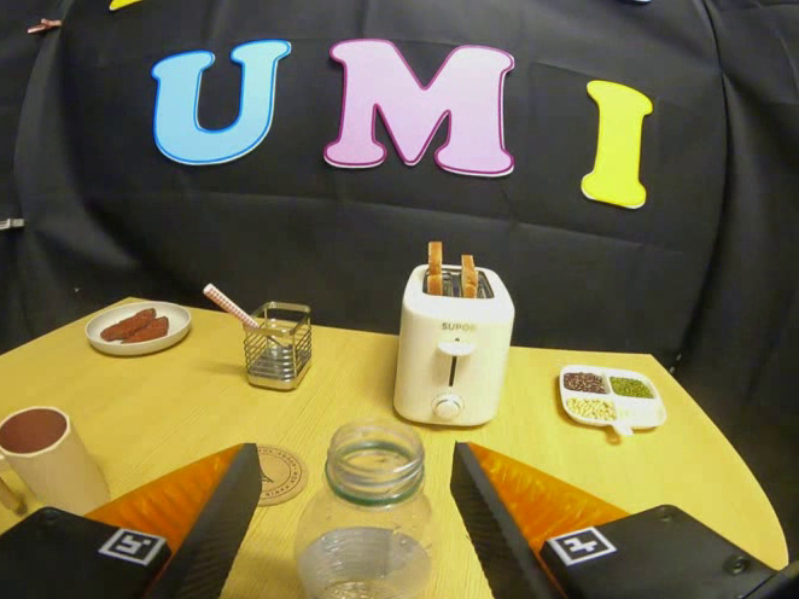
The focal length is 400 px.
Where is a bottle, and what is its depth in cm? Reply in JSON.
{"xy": [362, 531], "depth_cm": 12.7}
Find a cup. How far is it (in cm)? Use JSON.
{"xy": [51, 453], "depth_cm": 20.2}
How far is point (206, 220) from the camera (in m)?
0.742
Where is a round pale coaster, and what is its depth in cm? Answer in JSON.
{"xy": [283, 465], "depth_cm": 35.5}
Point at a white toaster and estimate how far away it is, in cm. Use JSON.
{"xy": [454, 330], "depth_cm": 38.8}
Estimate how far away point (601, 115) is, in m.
0.600
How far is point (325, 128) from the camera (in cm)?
66.5
